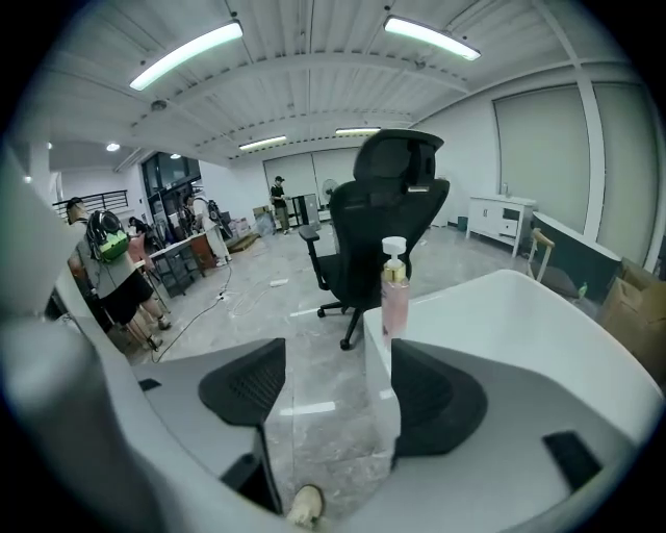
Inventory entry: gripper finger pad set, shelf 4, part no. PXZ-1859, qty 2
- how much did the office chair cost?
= Can't tell from the photo.
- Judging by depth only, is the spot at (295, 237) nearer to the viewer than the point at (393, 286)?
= no
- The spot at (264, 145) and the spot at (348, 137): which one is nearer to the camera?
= spot at (264, 145)
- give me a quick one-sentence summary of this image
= A fisheye view of a bright office or workshop with a glossy tiled floor, a black office chair near a white table, black gripper fingers at the bottom, and a few people in the background.
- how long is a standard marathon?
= A marathon is about 42.2 km long.
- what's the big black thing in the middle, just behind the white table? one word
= Chair
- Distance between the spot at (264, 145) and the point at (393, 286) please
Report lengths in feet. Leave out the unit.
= 17.9
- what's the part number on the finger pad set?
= The part number is PXZ-1859.
